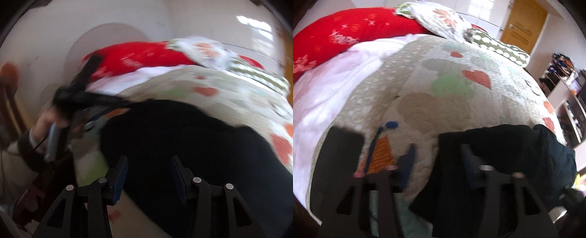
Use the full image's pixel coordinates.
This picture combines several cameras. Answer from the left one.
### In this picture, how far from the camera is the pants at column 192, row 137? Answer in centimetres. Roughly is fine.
16cm

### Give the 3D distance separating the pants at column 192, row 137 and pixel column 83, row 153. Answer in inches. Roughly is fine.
9in

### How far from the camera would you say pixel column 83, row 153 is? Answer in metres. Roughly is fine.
0.22m

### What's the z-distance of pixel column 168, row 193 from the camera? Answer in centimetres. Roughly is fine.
12cm

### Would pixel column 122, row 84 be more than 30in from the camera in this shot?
no

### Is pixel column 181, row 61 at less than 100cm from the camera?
yes

